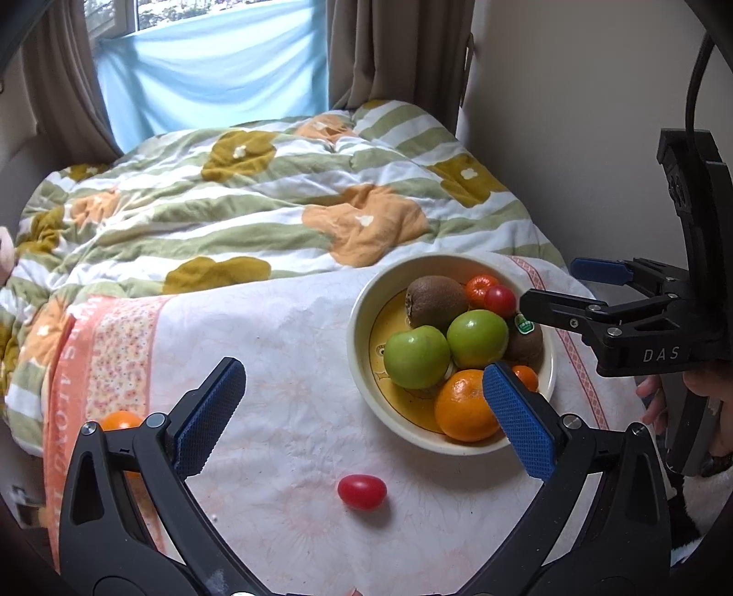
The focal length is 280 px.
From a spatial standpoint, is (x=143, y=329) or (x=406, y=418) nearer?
(x=406, y=418)

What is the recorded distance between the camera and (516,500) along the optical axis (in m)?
0.16

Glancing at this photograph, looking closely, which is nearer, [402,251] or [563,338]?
[563,338]

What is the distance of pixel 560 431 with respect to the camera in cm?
6.0

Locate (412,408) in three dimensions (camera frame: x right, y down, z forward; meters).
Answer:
(0.039, 0.106, 0.215)

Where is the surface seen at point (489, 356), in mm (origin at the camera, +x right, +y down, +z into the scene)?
(99, 61, 204)

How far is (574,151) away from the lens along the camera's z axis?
61.4cm

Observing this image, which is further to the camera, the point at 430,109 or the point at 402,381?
the point at 430,109

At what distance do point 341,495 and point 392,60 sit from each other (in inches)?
46.94

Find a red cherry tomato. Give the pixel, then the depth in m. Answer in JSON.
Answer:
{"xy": [362, 492], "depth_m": 0.157}

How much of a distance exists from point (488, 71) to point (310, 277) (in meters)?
1.15

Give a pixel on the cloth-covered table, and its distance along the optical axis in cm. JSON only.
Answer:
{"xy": [284, 348], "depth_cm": 24.8}

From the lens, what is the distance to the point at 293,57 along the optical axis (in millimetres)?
948

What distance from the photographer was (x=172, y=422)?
0.208 ft

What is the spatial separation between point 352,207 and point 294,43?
953 mm

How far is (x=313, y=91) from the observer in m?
1.10

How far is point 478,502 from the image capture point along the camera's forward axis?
0.544 ft

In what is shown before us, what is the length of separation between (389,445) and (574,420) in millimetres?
171

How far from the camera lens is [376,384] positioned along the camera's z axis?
0.22 m
